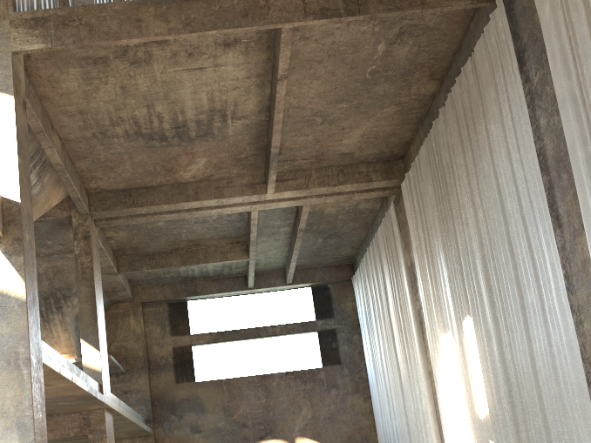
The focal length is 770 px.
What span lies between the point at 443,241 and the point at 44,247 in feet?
36.2

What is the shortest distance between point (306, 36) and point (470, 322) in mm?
6378

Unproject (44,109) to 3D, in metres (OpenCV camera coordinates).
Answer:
(-4.98, -2.21, 15.29)

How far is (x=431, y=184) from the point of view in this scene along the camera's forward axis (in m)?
17.3

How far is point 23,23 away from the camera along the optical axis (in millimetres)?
12610

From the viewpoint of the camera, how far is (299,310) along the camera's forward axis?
57.2 m

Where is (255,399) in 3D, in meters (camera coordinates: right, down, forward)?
(-1.42, 6.46, 27.22)

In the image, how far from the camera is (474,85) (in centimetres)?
1438

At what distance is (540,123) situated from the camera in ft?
40.1

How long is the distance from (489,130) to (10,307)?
8498mm

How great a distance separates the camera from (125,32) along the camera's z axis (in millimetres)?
12672

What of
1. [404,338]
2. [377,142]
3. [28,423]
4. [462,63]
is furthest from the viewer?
[404,338]

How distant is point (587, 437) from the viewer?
10846 millimetres

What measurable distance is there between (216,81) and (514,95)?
5.70m

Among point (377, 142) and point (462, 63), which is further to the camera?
point (377, 142)

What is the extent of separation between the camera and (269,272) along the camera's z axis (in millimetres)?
28561

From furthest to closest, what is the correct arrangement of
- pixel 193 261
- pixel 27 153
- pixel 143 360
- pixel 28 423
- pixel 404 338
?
pixel 143 360 > pixel 193 261 > pixel 404 338 > pixel 27 153 > pixel 28 423

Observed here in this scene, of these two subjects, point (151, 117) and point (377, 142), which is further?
point (377, 142)

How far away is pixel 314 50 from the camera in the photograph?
1490 centimetres

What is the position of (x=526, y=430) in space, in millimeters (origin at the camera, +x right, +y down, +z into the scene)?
(3948, 3575, 13040)

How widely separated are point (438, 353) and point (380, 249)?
19.3ft

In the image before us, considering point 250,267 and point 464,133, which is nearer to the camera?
point 464,133

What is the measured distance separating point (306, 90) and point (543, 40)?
18.0ft
